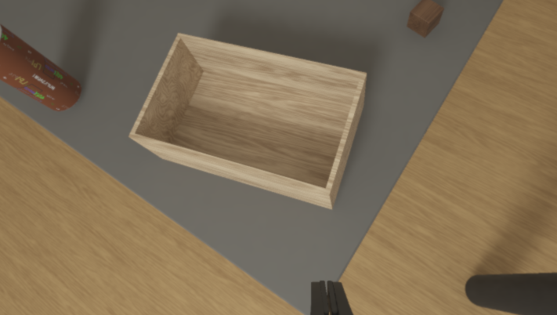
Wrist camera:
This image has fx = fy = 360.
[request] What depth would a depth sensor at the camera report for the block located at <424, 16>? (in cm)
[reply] The block located at <424, 16> is at a depth of 43.9cm.
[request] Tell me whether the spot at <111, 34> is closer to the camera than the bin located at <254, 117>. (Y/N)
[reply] N
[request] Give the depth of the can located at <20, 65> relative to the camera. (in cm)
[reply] The distance between the lens and the can located at <20, 65> is 43.6cm.
